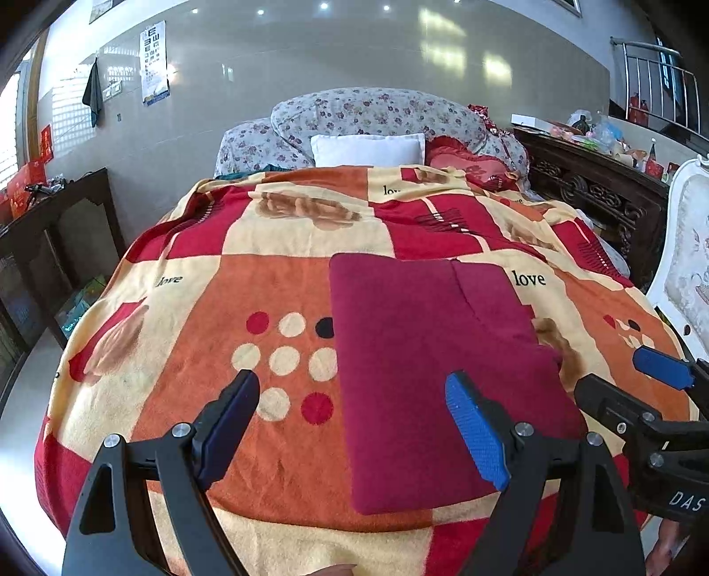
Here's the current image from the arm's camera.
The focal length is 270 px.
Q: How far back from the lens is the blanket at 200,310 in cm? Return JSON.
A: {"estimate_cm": 29.7}
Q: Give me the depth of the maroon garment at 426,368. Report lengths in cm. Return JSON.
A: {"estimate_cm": 18.8}
